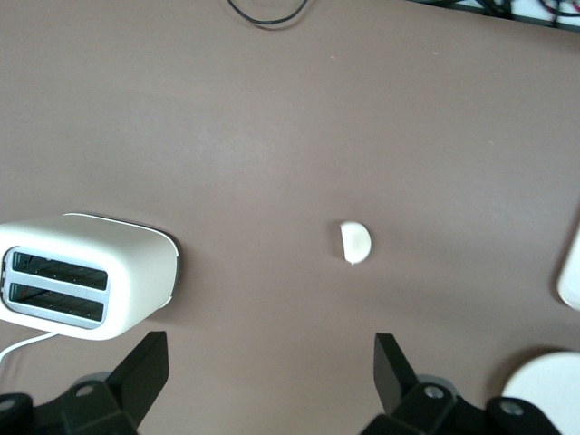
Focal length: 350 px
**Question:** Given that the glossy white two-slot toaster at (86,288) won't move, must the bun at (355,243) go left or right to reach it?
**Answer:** Left.

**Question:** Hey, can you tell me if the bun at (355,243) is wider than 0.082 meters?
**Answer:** No.

